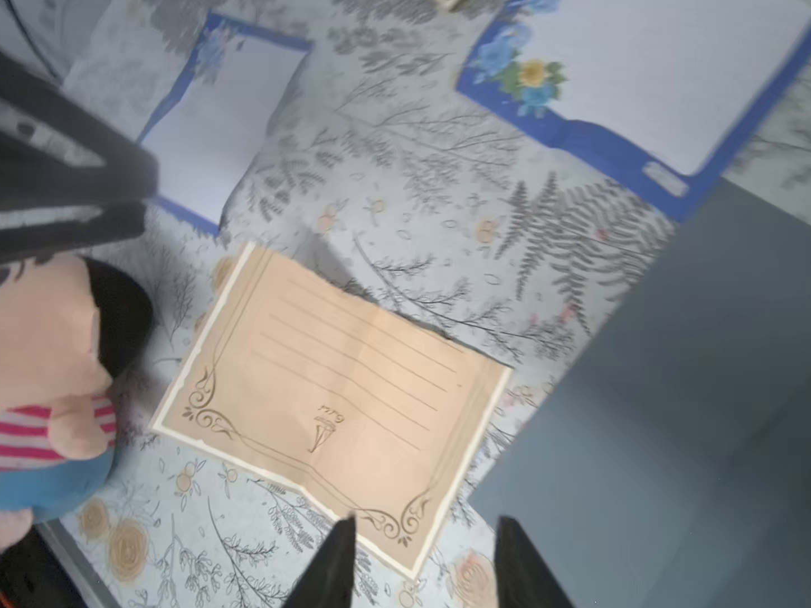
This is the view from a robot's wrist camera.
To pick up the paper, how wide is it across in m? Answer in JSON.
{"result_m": 0.127}

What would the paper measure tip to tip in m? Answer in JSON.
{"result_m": 0.181}

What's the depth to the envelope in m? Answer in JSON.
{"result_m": 0.184}

